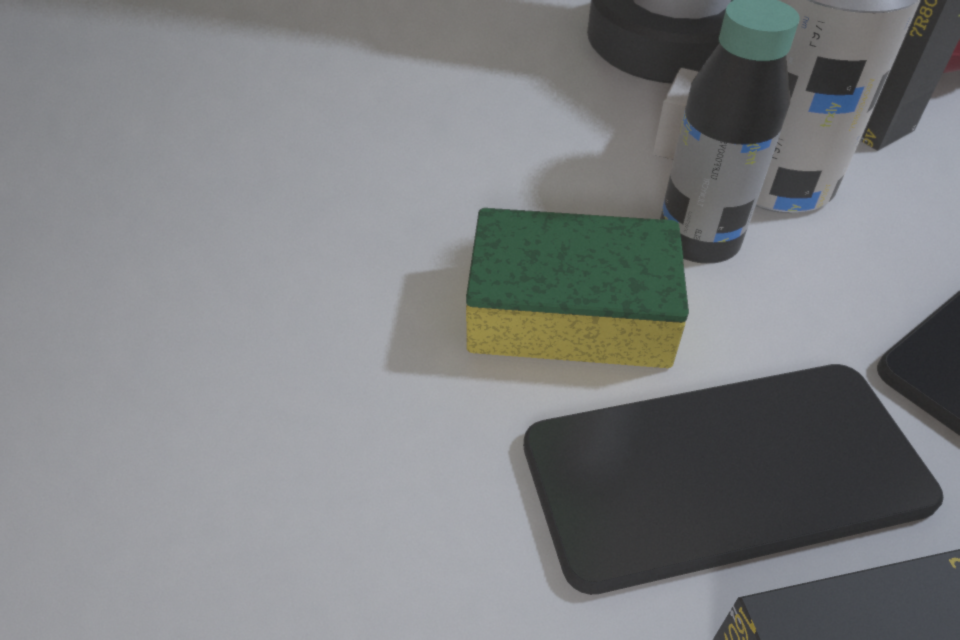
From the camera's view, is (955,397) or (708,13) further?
(708,13)

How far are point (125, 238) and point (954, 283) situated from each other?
1.401 ft

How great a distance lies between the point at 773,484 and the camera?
315 mm

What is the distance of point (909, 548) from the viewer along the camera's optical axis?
30.6 cm

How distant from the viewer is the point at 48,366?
0.362m

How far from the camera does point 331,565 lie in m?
0.299

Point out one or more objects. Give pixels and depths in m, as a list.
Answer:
- bottle (731, 130): 0.352 m
- phone (722, 476): 0.317 m

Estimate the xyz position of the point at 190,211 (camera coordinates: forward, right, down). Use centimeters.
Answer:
(43.5, -15.8, -5.9)

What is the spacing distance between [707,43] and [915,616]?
36.6 cm

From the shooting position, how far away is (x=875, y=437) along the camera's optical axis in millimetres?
330

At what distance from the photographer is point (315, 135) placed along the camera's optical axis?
483 millimetres

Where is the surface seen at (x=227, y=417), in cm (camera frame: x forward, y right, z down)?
(34.4, -10.9, 4.2)

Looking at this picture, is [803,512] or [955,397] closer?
[803,512]

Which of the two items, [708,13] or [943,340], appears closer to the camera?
[943,340]

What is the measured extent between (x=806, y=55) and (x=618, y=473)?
21.4 cm

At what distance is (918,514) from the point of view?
30.8 cm

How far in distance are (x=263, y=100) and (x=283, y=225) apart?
0.124m

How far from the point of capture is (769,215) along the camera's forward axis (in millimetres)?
437
